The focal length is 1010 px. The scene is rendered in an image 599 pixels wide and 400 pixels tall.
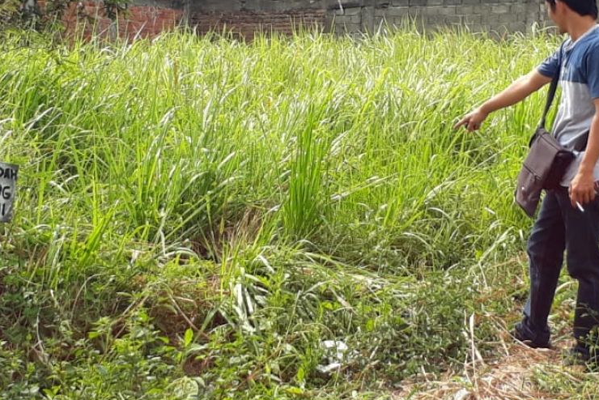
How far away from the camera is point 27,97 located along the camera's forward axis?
531 centimetres

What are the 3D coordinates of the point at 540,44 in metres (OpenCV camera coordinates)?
(1.97, -1.27, 8.31)

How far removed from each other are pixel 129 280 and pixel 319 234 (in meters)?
1.09

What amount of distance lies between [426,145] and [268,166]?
3.43 feet

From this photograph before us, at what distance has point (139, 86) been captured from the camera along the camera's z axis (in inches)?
235

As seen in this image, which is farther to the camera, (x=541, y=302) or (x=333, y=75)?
(x=333, y=75)

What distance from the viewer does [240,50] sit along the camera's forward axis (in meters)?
7.82

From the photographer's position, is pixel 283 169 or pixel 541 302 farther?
pixel 283 169

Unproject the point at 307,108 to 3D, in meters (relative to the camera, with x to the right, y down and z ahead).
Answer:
(0.04, -0.52, 5.79)

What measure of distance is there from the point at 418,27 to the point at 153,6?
4.11 meters

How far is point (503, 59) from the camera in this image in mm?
7818

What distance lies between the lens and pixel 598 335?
3.94 metres

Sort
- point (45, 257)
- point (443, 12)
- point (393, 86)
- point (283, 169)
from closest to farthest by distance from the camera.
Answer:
point (45, 257)
point (283, 169)
point (393, 86)
point (443, 12)

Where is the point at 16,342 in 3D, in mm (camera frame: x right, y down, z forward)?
(-1040, 522, 3720)

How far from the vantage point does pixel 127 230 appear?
447 cm

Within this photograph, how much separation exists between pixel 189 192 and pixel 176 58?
7.75 feet

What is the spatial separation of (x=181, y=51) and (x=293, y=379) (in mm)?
4291

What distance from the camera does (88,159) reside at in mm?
4909

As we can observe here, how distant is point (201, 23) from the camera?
1479 cm

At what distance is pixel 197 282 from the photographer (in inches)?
168

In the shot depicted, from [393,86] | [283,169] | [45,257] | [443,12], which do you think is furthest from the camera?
[443,12]

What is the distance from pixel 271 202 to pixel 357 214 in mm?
438

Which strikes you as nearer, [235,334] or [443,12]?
[235,334]
